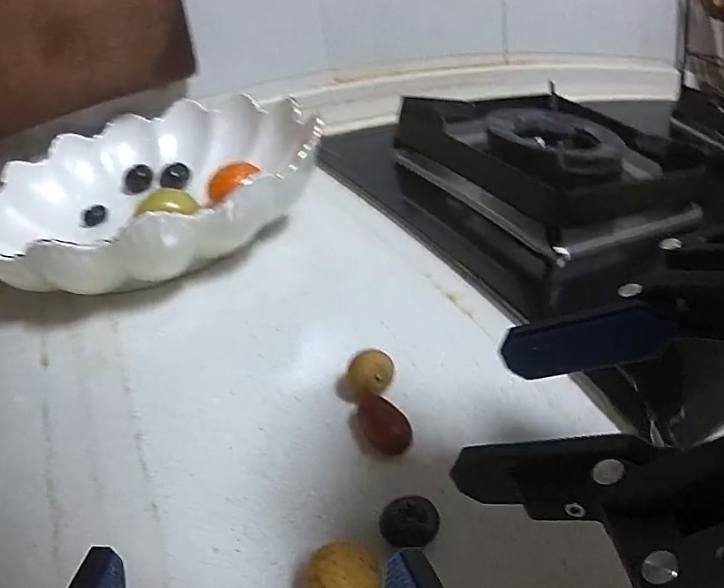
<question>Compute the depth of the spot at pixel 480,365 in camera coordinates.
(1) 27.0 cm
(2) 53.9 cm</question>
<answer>1</answer>
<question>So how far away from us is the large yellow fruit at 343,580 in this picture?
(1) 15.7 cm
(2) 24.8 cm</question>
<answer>1</answer>
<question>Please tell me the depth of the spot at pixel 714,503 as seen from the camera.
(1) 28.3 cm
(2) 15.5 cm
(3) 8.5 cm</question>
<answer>3</answer>
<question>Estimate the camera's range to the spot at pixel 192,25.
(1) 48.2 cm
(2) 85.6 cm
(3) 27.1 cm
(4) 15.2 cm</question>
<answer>1</answer>
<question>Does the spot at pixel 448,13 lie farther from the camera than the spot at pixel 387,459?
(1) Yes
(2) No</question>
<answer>1</answer>
